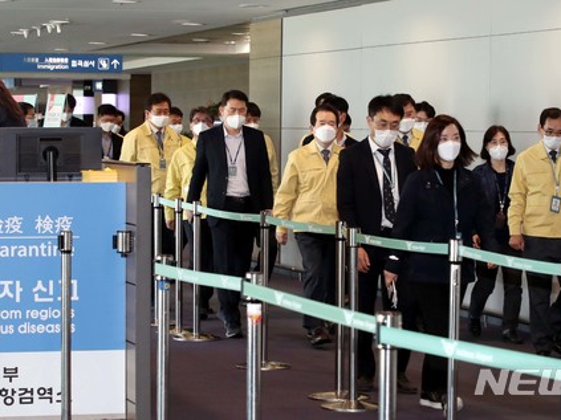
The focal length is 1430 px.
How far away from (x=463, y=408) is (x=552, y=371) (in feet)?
10.8

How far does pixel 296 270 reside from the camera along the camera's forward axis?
50.0 feet

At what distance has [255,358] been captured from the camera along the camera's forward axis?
5.41 m

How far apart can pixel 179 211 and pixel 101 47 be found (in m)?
13.4

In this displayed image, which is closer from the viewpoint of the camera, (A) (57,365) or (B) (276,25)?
(A) (57,365)

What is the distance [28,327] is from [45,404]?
366 mm

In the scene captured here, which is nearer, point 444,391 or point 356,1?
point 444,391

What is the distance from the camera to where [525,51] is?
36.5 ft

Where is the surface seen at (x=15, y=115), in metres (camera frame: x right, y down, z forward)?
(-1.58, -0.56, 8.46)

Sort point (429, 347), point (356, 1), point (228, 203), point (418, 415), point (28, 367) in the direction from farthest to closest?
1. point (356, 1)
2. point (228, 203)
3. point (418, 415)
4. point (28, 367)
5. point (429, 347)

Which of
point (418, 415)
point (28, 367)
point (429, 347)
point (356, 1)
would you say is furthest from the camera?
point (356, 1)

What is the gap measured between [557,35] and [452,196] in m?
3.48

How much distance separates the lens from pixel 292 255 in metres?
15.5

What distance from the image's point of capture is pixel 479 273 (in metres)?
11.0

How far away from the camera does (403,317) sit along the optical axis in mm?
7829

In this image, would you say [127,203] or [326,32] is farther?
[326,32]

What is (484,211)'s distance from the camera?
780 cm

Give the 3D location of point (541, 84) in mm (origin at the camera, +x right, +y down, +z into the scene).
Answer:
(1988, -959, 10913)

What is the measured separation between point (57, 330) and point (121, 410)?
484 millimetres

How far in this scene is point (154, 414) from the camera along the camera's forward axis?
7.24m

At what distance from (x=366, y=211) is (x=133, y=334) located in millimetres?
2331

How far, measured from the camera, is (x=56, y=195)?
21.3 ft

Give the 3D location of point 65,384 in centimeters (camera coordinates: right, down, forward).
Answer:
(-97, 79, 644)
